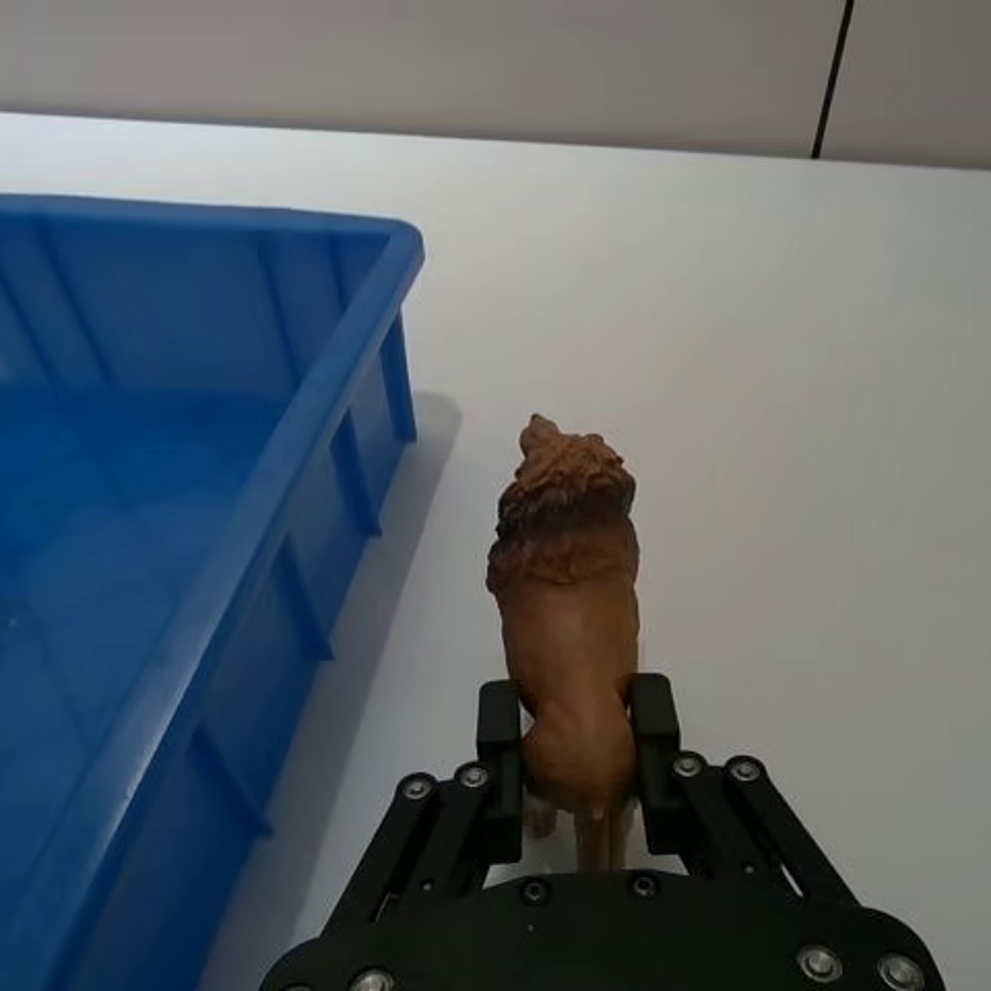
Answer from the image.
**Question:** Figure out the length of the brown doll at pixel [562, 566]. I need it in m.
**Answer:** 0.077 meters

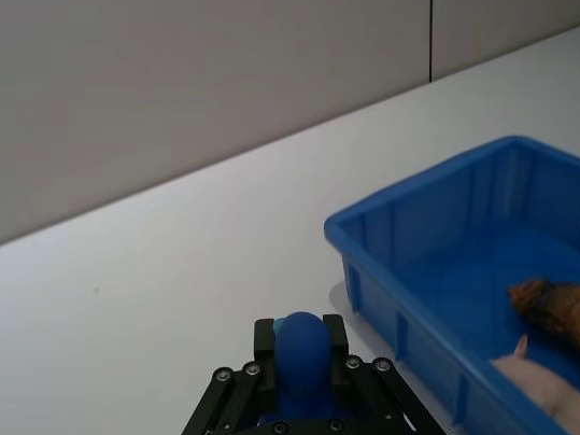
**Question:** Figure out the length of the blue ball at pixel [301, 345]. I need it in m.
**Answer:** 0.030 meters

